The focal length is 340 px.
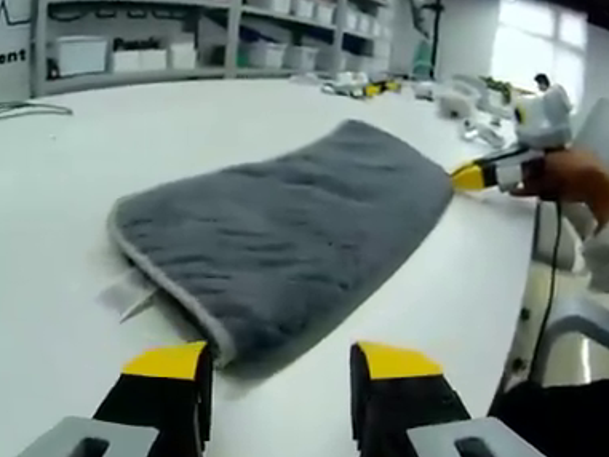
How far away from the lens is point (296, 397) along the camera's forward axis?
0.14m

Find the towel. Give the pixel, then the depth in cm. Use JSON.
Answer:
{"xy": [282, 234], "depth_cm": 20.7}

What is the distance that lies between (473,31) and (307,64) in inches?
142.26

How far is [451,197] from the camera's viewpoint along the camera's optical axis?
377 millimetres

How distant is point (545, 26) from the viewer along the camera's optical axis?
12.817 ft

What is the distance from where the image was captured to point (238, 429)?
0.407 feet

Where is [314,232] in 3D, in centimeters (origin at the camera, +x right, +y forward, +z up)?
(0.6, 21.4, -0.3)

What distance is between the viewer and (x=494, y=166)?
0.36 metres

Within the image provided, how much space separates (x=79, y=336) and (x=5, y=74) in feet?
8.88

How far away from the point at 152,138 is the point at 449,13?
635.3 centimetres

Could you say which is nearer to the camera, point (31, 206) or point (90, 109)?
point (31, 206)

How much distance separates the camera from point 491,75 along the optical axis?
15.689 feet

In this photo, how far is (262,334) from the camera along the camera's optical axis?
0.15m

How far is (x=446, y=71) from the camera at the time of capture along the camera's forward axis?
522.5cm

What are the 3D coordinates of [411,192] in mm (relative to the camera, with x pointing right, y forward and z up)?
(97, 297, 31)

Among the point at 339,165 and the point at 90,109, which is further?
the point at 90,109

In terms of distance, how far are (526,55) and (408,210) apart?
20.369ft

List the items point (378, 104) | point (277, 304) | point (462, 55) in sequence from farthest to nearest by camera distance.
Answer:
point (462, 55) > point (378, 104) > point (277, 304)
